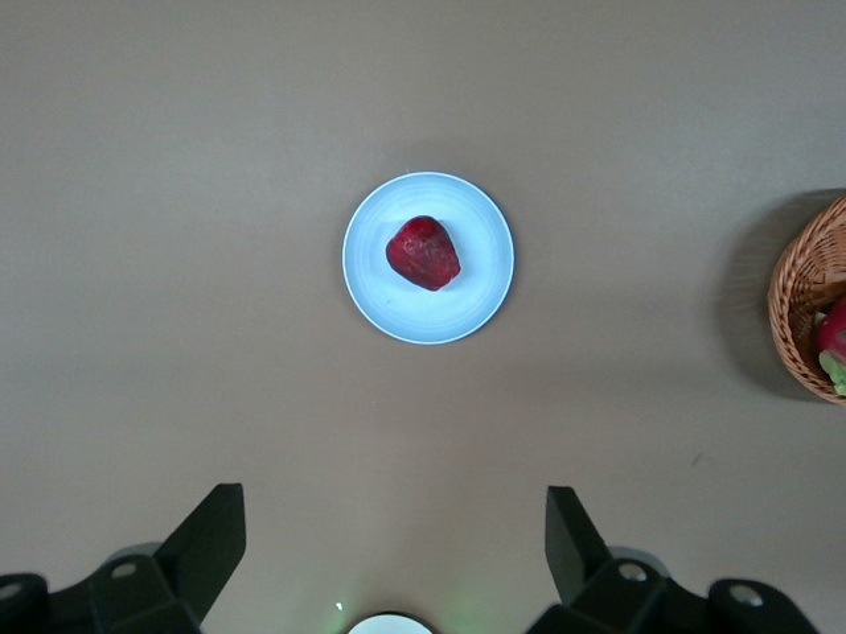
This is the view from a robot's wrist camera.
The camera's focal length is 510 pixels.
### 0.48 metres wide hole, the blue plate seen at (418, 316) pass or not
yes

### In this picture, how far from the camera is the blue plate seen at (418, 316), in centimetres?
Relative to the camera, the blue plate seen at (418, 316) sits at a depth of 61.9 centimetres.

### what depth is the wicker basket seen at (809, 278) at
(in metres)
From the viewpoint of this photo, the wicker basket seen at (809, 278) is 0.559 metres away.

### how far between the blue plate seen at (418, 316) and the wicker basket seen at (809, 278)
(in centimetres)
The blue plate seen at (418, 316) and the wicker basket seen at (809, 278) are 43.8 centimetres apart.

